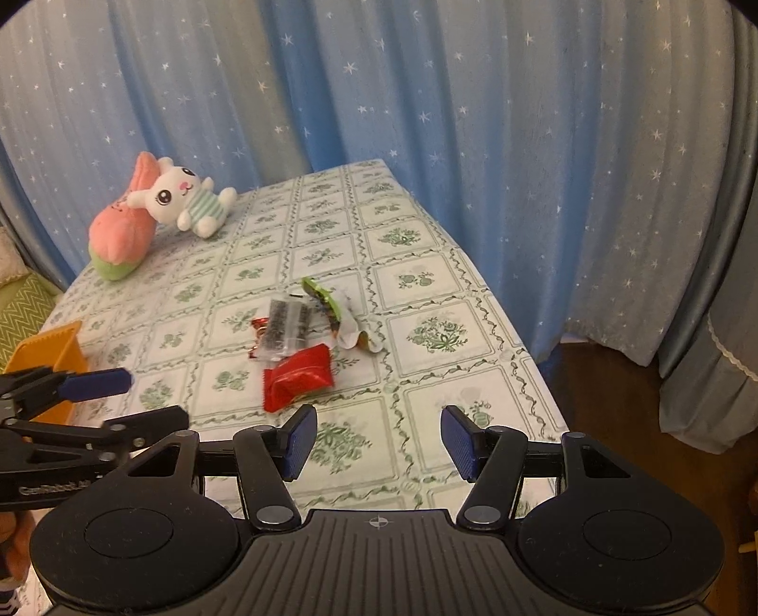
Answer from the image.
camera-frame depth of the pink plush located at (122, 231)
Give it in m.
The pink plush located at (122, 231) sits about 0.479 m away.
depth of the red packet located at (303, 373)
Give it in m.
The red packet located at (303, 373) sits about 0.278 m away.
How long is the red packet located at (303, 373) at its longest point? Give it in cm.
Roughly 6.1 cm.
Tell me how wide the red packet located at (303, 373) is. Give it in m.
I'd put it at 0.032 m.
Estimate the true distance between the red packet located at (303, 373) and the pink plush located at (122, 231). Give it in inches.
The distance is about 18.7 in.
